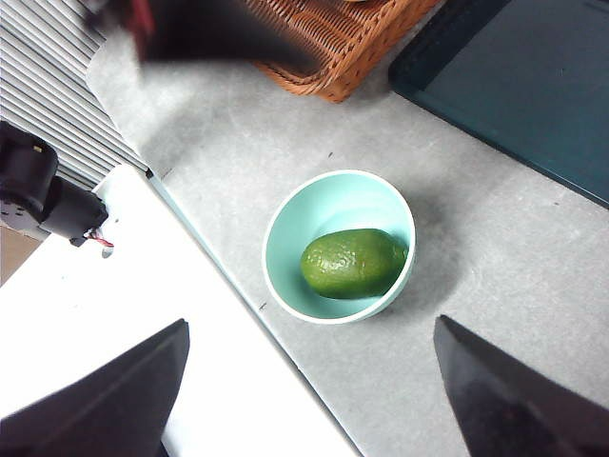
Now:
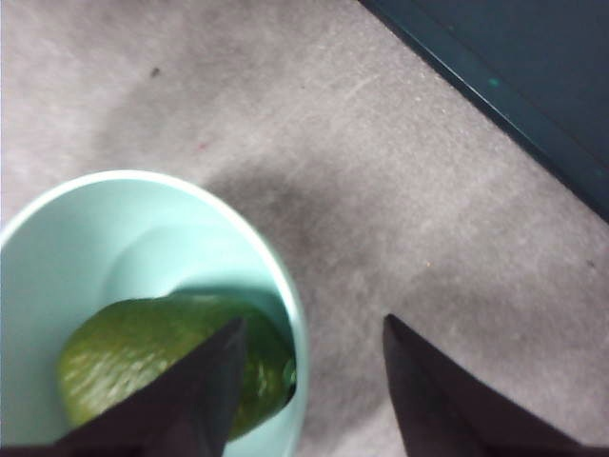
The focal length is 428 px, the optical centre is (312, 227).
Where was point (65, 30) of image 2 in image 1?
[286, 143]
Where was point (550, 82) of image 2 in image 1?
[522, 129]
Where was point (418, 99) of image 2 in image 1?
[460, 146]
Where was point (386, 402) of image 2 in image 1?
[459, 284]
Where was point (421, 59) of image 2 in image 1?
[459, 130]
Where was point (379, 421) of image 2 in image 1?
[456, 294]
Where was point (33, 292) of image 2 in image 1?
[286, 235]
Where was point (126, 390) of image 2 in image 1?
[336, 255]
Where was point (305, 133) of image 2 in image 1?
[406, 168]
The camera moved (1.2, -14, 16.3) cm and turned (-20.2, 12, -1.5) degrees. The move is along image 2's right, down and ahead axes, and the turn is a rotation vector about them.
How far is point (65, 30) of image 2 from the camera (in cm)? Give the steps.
Same point in image 1: (286, 143)
Lens distortion: small
Corrected for the turn = (286, 143) rotated by (20.2, -12, 1.5) degrees = (186, -43)
Parallax in x = 186 - 65 = 121 px
Pixels from centre = 186 - 312 = -126 px
Depth = (focal length * move right - pixels from centre * move ahead) / parallax = (428 * 1.2 - (-126) * 16.3) / 121 = (513.6 - (-2053.8)) / 121 = 2567.4 / 121 = 21.2 cm
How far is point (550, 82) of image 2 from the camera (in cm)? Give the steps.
Same point in image 1: (522, 129)
Lens distortion: small
Corrected for the turn = (522, 129) rotated by (20.2, -12, 1.5) degrees = (446, -30)
Parallax in y = -30 - 82 = -112 px
Pixels from centre = -30 - 227 = -257 px
Depth = (focal length * move down - pixels from centre * move ahead) / parallax = (428 * (-14) - (-257) * 16.3) / (-112) = (-5992 - (-4189.1)) / (-112) = -1802.9 / (-112) = 16.1 cm
